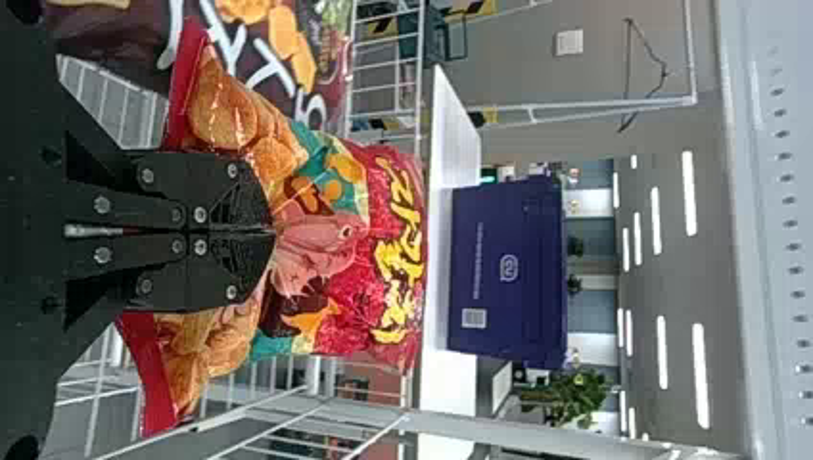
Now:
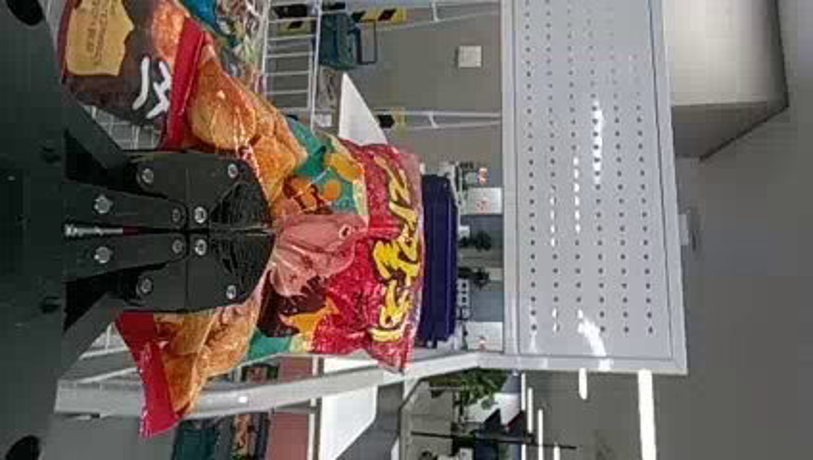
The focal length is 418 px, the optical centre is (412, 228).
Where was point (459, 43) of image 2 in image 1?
[557, 28]
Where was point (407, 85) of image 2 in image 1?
[499, 79]
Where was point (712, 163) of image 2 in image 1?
out of view
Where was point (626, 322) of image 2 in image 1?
out of view
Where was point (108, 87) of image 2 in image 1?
[112, 29]
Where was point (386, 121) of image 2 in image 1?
[478, 120]
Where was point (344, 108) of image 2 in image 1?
[436, 107]
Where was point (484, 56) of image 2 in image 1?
[586, 40]
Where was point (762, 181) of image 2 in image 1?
out of view
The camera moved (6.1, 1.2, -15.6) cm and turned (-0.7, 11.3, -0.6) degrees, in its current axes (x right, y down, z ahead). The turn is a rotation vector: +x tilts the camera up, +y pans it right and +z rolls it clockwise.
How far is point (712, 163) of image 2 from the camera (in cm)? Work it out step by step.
In image 1: out of view, so can't triangulate
Depth ≈ 263.6 cm
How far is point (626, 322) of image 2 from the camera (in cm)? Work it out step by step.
In image 1: out of view, so can't triangulate
Depth ≈ 45.5 cm
